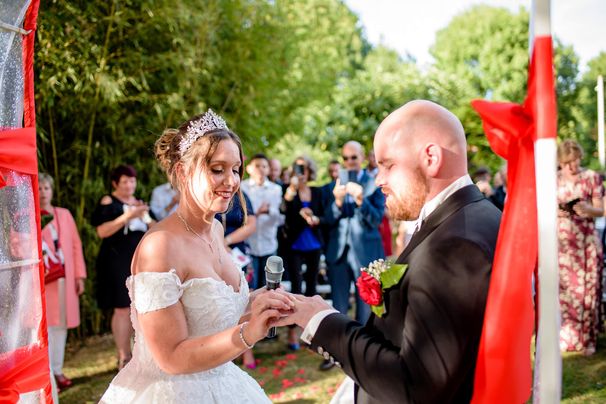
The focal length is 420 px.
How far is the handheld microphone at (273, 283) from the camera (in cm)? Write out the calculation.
Opposite edges: (274, 255), (274, 337)
Actual size parallel to the image plane ≈ 35.6 cm
Apparent size = 337 − 255 = 82 px
Distance = focal length × actual size ÷ apparent size = 420 × 35.6 ÷ 82 = 182.3 cm
